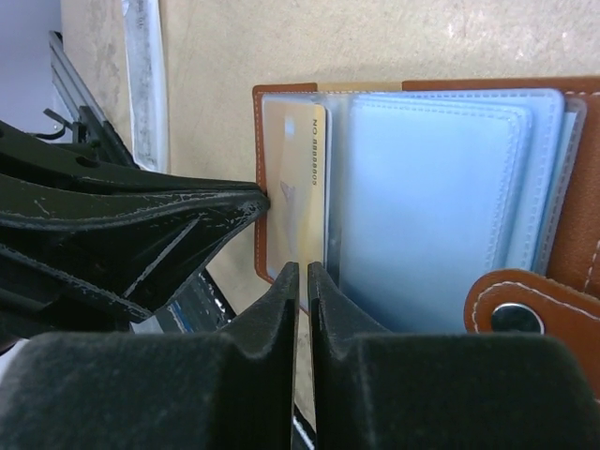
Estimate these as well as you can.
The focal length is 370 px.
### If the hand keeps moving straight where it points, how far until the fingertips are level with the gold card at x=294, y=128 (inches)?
1.9 in from the fingertips.

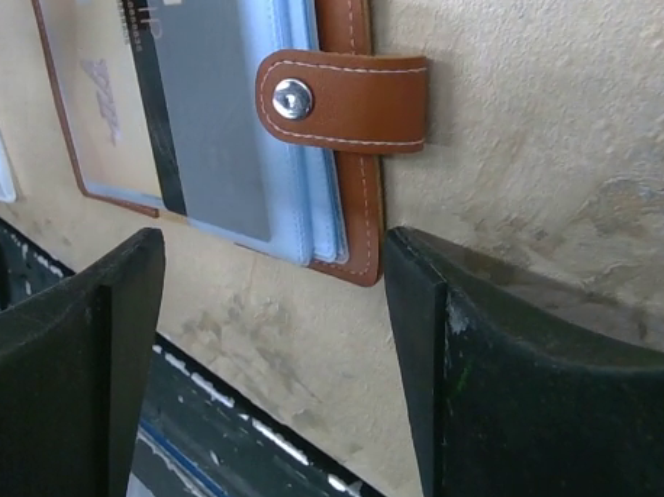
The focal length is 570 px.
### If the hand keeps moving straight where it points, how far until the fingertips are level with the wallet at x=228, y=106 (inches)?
1.4 in from the fingertips.

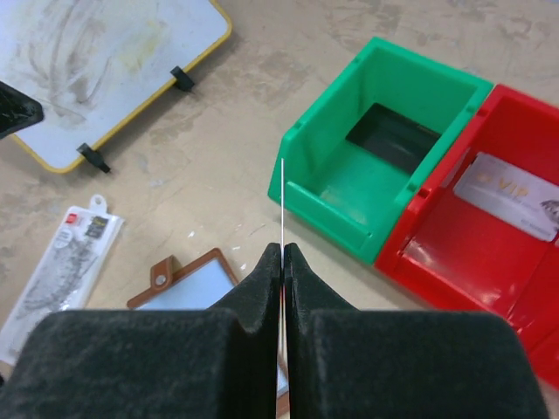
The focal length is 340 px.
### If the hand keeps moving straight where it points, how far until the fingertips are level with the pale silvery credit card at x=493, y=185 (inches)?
5.6 in from the fingertips.

